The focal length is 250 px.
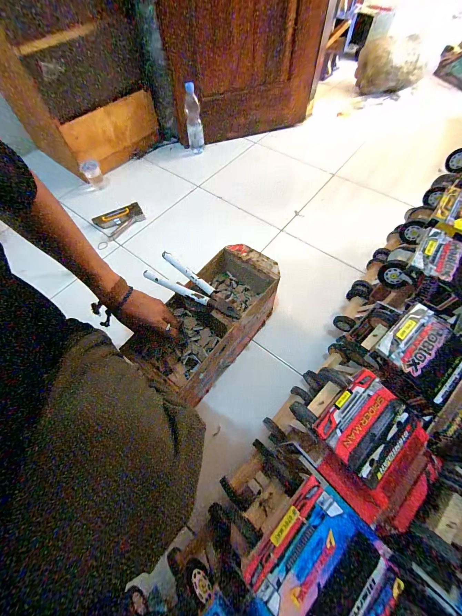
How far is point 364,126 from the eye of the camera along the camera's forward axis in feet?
4.079

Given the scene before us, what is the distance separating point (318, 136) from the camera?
1.250 m

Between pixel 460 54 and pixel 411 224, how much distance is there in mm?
1674

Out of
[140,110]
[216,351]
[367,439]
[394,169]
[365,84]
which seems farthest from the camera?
[394,169]

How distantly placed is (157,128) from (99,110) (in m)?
0.285

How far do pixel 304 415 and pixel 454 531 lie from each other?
0.595 ft

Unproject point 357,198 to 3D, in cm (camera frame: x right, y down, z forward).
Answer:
(48.7, -42.1, 95.0)

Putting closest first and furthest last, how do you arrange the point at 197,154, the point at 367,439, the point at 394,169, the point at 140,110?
1. the point at 367,439
2. the point at 140,110
3. the point at 197,154
4. the point at 394,169

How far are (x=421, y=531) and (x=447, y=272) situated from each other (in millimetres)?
330

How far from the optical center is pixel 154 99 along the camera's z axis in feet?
3.173

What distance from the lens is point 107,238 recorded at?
86.7 centimetres

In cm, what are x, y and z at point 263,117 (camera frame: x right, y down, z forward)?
(14.2, -83.8, 108.9)

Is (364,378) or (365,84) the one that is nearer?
(364,378)

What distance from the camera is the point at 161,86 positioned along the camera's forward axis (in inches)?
36.40

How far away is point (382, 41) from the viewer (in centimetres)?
110.2

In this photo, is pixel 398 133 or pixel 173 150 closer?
pixel 173 150

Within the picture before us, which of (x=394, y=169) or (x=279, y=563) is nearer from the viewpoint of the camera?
(x=279, y=563)

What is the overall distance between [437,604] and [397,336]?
27.8cm

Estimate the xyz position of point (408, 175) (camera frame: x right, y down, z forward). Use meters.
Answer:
(1.033, -0.774, 1.441)

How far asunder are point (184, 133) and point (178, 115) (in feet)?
0.246

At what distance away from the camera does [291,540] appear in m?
0.224

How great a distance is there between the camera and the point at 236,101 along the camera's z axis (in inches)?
39.14

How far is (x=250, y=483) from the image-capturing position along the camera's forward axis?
17.51 inches
